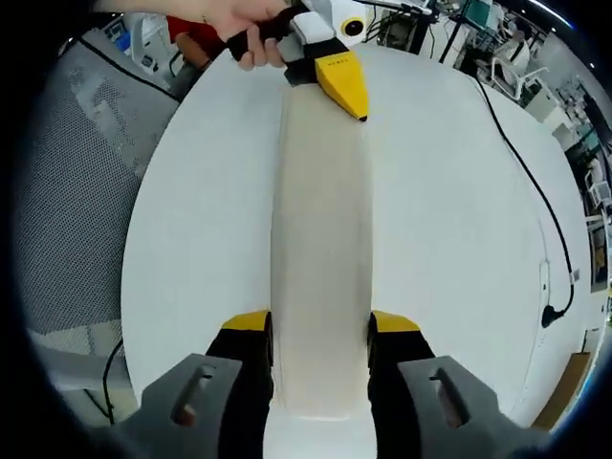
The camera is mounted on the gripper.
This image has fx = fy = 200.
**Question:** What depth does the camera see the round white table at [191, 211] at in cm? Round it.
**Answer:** 18 cm

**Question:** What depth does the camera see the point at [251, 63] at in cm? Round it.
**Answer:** 15 cm

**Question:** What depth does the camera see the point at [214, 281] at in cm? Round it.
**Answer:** 16 cm

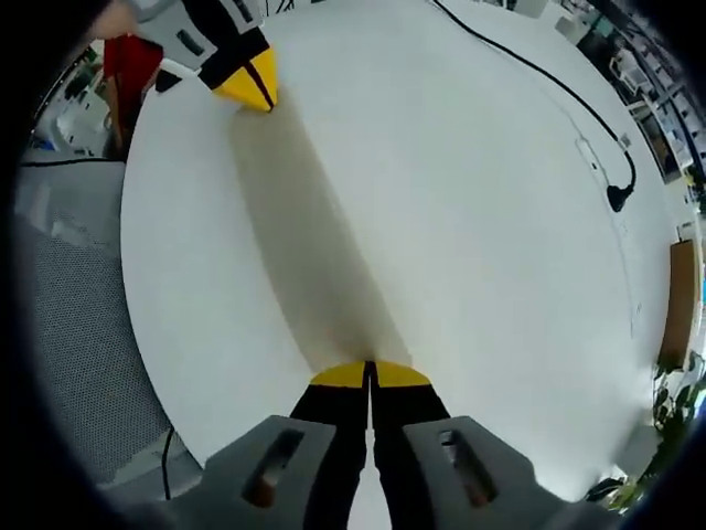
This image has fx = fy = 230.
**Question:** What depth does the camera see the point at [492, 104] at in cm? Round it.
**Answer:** 18 cm

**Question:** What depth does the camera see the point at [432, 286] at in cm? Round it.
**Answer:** 16 cm

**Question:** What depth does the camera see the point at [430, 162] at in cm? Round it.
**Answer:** 17 cm

